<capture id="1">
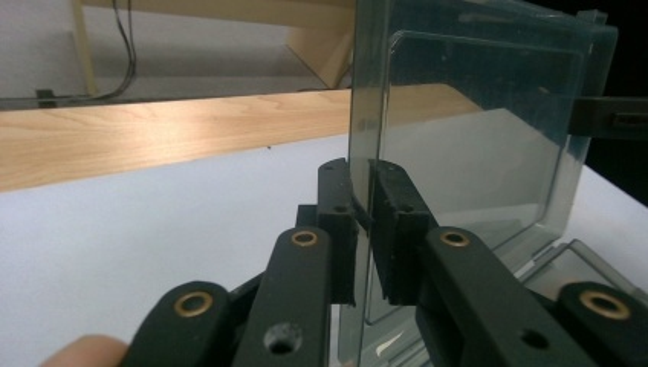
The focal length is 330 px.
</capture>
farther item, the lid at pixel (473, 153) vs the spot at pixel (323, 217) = The lid at pixel (473, 153)
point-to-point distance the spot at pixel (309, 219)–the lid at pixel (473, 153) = 130 mm
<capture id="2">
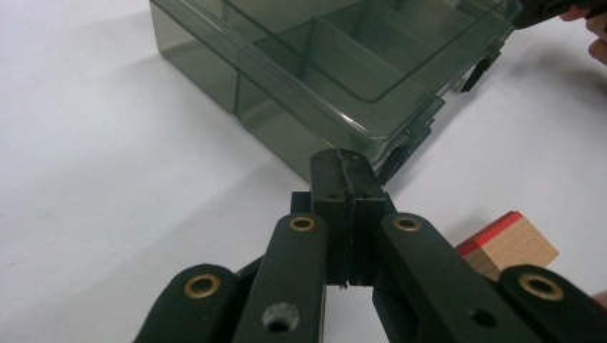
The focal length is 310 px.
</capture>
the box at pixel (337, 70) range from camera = 146 mm
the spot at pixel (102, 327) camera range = 92 mm
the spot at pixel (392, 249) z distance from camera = 61 mm
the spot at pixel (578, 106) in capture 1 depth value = 210 mm
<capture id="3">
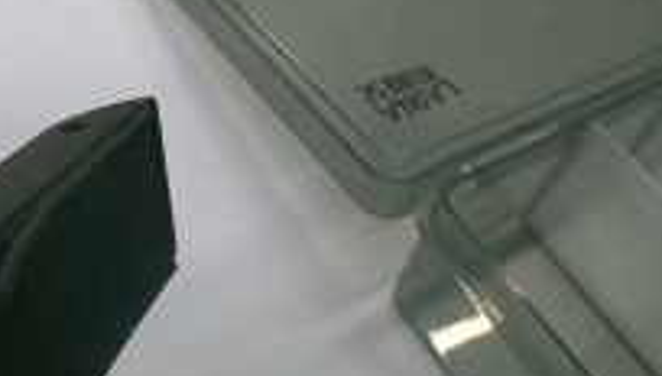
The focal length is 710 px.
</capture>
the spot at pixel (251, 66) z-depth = 179 mm
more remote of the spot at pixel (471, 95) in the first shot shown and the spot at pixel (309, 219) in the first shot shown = The spot at pixel (471, 95) in the first shot shown
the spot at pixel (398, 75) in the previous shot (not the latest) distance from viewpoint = 134 mm
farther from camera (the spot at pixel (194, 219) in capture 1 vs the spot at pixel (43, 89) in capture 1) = The spot at pixel (43, 89) in capture 1
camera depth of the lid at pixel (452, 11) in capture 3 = 235 mm
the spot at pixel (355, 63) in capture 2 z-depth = 140 mm
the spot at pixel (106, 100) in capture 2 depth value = 141 mm
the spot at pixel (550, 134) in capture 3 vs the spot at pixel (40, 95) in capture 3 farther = The spot at pixel (40, 95) in capture 3
